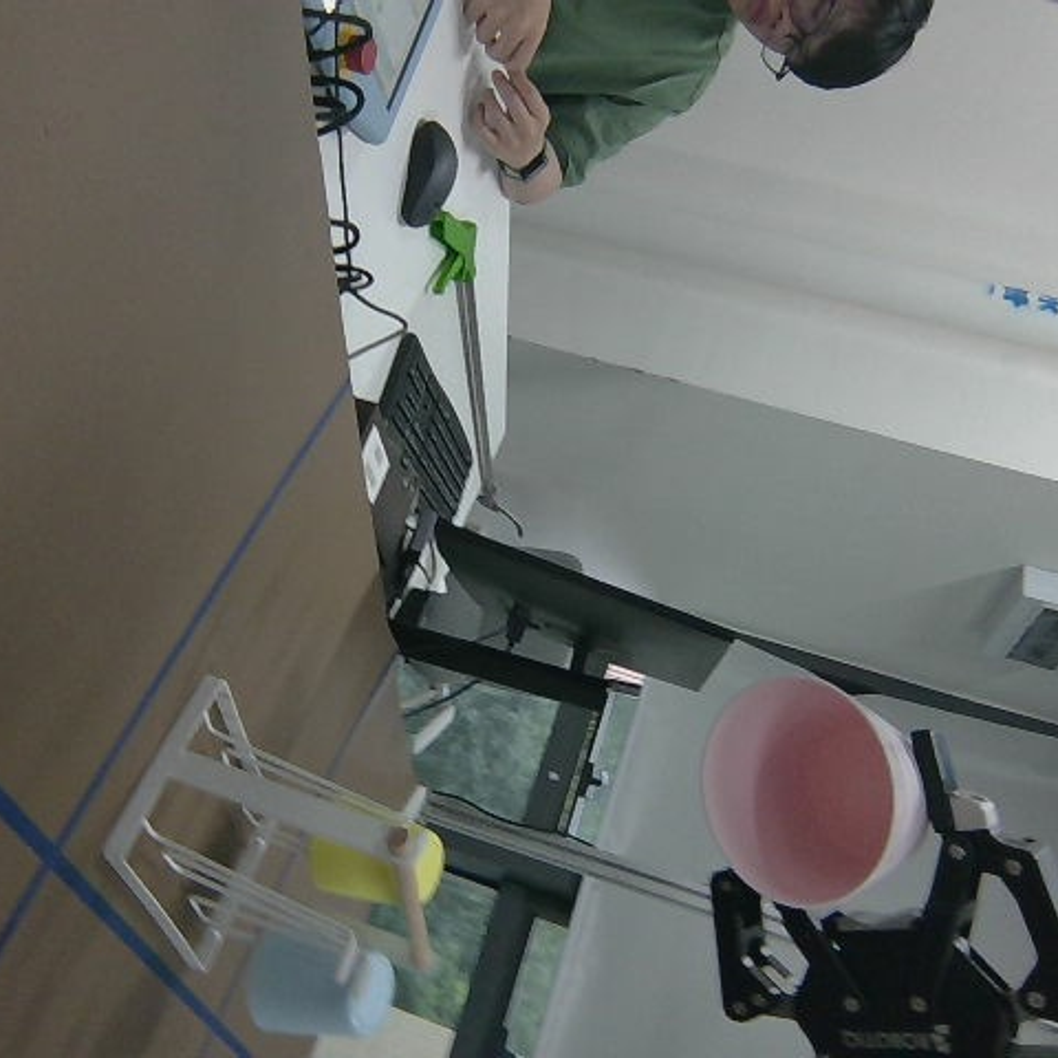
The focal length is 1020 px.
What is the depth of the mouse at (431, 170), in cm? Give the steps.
Real span ≈ 10.2 cm
Edges: (423, 225), (438, 125)
Span in the image = √((438 - 423)² + (225 - 125)²) = 101 px
Distance = focal length · real span / span in the image = 1020 · 10.2 / 101 = 103.0 cm
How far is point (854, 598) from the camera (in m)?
2.762
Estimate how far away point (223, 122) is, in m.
0.531
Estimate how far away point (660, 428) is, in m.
2.499
